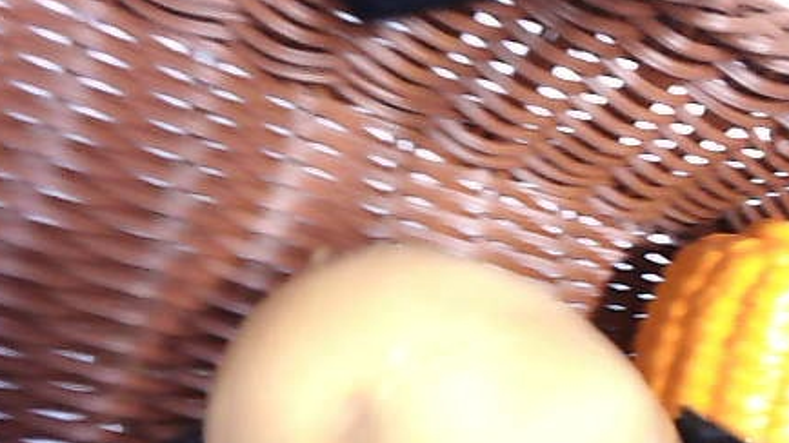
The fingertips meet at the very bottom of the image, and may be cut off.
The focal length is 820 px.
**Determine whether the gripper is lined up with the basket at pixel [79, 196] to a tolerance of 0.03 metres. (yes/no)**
No.

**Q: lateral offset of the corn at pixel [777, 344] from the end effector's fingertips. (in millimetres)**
right: 73

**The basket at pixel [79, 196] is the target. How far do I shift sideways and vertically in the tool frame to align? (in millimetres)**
left: 74, up: 28

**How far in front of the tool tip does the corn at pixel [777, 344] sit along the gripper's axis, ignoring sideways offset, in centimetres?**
5.4

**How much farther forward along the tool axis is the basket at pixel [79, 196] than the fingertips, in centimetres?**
4.4

